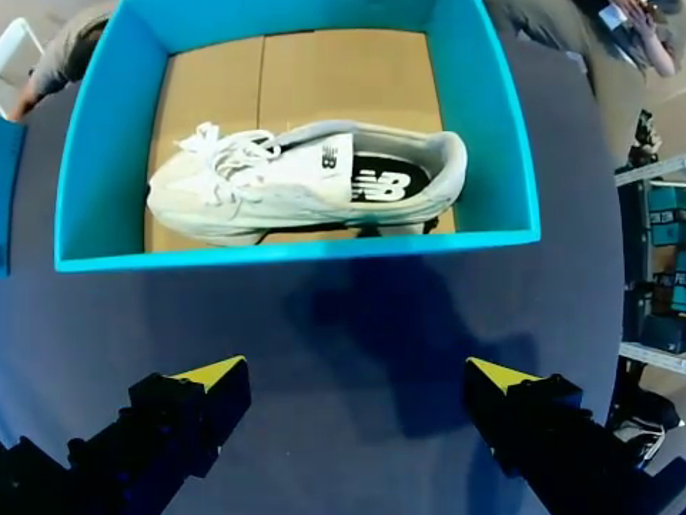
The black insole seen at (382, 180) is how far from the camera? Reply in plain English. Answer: The black insole seen at (382, 180) appears at a camera distance of 26.3 centimeters.
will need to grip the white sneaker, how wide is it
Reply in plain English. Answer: Edge to edge, the white sneaker spans 7.7 centimeters.
